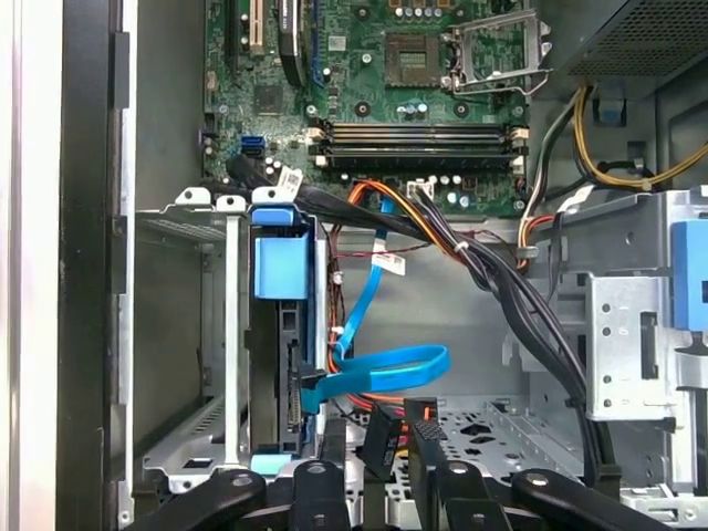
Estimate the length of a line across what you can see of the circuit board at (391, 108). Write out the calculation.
Actual span ≈ 24.3 cm
Endpoints: (205, 108), (524, 108)
Apparent span = 524 − 205 = 319 px
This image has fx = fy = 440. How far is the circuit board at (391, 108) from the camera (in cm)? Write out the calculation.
Depth = focal length × actual span / apparent span = 440 × 24.3 / 319 = 33.5 cm
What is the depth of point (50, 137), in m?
0.351
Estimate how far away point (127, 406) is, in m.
0.177
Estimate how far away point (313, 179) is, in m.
0.331
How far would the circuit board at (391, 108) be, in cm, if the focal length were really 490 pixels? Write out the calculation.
Depth = focal length × actual span / apparent span = 490 × 24.3 / 319 = 37.3 cm
